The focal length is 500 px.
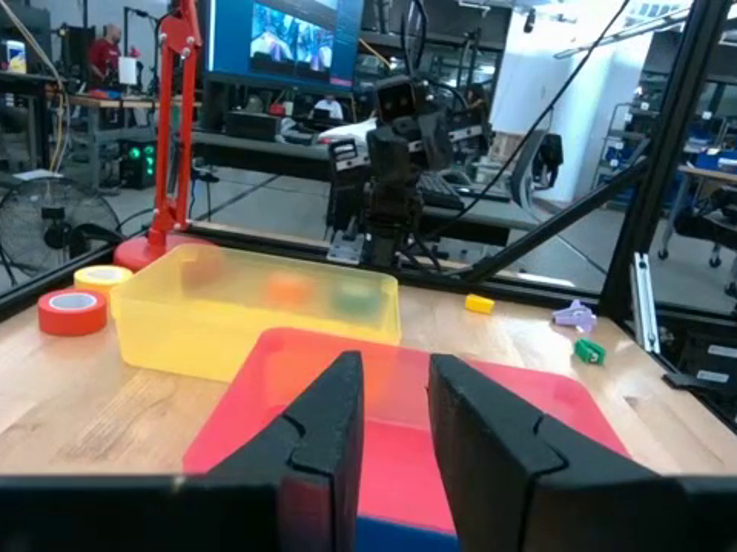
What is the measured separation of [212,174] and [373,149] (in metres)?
0.70

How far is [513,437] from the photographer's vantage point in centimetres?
6.9

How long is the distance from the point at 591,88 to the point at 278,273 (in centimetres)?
561.5

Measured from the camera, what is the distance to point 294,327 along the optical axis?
416 millimetres

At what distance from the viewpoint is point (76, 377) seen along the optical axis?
0.40 m

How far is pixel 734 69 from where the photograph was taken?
452.4 cm

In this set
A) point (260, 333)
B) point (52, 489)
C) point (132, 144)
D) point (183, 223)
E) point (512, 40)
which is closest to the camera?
point (52, 489)

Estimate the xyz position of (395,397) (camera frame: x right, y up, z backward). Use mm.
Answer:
(22, -101, -413)

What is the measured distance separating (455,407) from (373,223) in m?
0.68

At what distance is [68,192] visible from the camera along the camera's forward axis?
2.36 meters

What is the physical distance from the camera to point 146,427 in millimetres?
359

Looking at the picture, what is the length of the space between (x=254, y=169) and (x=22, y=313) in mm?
686

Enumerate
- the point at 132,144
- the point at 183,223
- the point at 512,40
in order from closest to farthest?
the point at 183,223 < the point at 132,144 < the point at 512,40

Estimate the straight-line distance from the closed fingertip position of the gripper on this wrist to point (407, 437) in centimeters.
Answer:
31.2

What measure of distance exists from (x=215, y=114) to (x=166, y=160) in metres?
0.56

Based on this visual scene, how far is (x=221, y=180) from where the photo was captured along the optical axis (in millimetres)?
1248

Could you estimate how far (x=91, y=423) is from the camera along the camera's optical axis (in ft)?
1.15

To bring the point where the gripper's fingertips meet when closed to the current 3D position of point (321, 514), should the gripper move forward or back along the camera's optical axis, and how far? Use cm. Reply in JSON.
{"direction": "back", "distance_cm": 5.7}

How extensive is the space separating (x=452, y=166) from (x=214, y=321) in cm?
33.3

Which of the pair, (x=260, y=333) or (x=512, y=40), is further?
(x=512, y=40)

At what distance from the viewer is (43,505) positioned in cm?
3.5

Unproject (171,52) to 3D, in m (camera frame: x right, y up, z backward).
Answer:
(-0.235, 0.265, -0.580)

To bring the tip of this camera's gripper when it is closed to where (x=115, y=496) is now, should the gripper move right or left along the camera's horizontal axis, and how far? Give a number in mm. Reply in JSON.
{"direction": "left", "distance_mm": 23}

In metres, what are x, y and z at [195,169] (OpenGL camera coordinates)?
(-0.401, 0.247, -1.136)

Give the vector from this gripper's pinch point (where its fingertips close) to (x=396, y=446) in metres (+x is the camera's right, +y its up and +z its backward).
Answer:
(0.017, -0.113, -0.278)

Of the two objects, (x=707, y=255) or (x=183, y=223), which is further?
(x=707, y=255)

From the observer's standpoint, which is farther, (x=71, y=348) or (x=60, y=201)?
(x=60, y=201)
